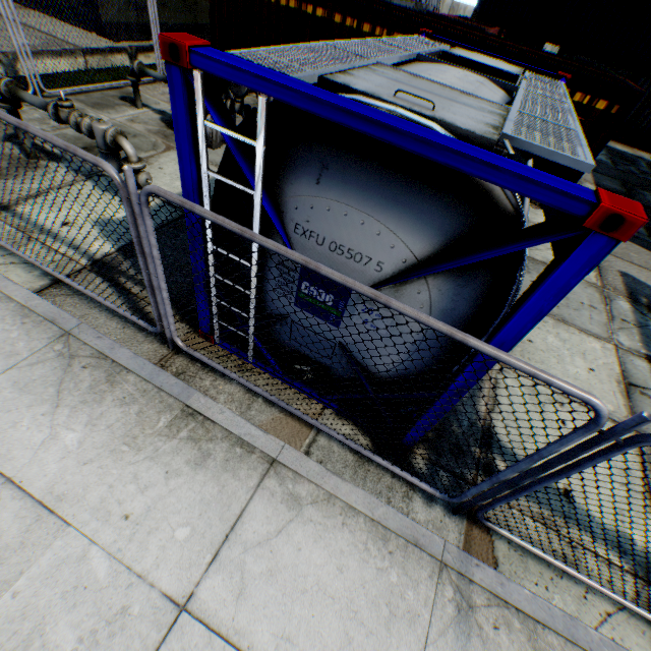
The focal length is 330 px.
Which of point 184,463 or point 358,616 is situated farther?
point 184,463

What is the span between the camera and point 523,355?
207 inches

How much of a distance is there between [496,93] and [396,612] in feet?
18.1

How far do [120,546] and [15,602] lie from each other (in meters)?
0.68

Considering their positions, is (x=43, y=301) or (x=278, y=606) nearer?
(x=278, y=606)

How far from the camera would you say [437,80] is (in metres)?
3.27

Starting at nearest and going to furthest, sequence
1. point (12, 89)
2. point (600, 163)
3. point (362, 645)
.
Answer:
point (362, 645)
point (12, 89)
point (600, 163)

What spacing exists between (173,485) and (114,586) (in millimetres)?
779

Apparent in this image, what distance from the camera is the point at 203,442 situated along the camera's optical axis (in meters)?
3.39

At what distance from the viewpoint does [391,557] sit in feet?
9.98

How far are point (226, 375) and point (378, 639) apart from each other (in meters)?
2.86

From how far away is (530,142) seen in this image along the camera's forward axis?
2.28 meters

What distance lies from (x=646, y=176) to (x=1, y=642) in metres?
23.0

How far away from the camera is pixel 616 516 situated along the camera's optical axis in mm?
3756

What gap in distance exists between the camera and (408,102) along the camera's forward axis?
7.75 ft

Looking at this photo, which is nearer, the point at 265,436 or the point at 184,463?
the point at 184,463

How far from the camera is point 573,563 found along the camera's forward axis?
3328mm

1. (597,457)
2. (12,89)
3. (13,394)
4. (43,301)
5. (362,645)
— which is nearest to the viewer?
(597,457)

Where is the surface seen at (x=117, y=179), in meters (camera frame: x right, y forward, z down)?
(-1.63, 2.56, -1.15)

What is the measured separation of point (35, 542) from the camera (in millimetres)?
2629

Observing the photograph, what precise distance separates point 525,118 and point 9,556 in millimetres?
5580

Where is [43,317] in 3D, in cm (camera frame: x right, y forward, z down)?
(-346, 399, -9)

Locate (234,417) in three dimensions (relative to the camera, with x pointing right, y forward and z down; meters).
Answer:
(-1.02, 3.64, 1.03)
